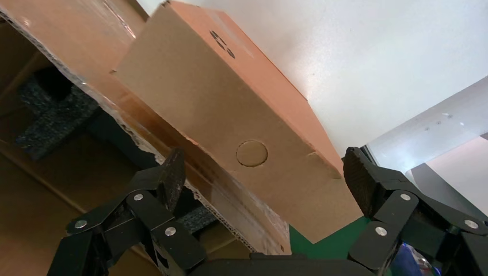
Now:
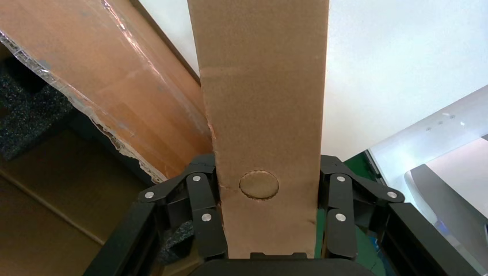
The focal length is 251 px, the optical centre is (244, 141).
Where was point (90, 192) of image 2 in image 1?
[105, 191]
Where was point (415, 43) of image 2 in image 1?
[400, 49]
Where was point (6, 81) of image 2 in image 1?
[36, 91]
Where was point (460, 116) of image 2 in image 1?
[458, 115]
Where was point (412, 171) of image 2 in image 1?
[412, 170]
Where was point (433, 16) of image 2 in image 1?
[415, 24]
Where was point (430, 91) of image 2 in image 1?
[417, 92]
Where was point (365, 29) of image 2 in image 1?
[354, 37]
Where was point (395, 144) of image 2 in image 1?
[395, 143]
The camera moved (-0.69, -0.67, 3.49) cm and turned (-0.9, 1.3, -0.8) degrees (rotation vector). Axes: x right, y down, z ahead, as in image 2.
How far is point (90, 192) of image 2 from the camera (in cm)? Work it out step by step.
Match in image 1: (105, 191)
Lens distortion: small
Corrected for the turn = (105, 191) rotated by (0.9, -1.3, 0.8) degrees = (97, 186)
Parallax in x = 97 - 90 = 7 px, too small to triangulate
Estimated depth ~ 43.9 cm
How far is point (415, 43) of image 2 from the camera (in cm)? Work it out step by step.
Match in image 1: (400, 49)
Lens distortion: small
Corrected for the turn = (400, 49) rotated by (0.9, -1.3, 0.8) degrees = (394, 48)
Parallax in x = 394 - 415 = -21 px
Pixels from centre = 394 - 244 = 150 px
Depth = (focal length * move right - pixels from centre * move ahead) / parallax = (251 * (-0.69) - 150 * 3.49) / (-21) = (-173.19 - 523.5) / (-21) = -696.69 / (-21) = 33.2 cm
